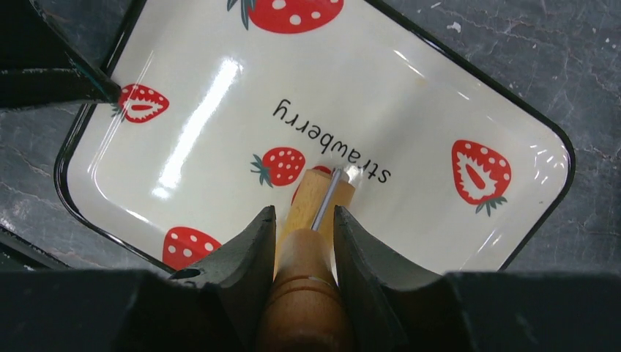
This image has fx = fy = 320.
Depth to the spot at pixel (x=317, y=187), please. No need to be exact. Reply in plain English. Close to 23 cm.
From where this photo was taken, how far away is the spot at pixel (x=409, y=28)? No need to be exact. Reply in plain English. 23 cm.
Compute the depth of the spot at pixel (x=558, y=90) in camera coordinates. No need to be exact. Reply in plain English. Maybe 25 cm.
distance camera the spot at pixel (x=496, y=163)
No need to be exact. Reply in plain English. 25 cm.
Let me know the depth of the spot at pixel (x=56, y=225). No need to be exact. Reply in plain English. About 26 cm from the camera.
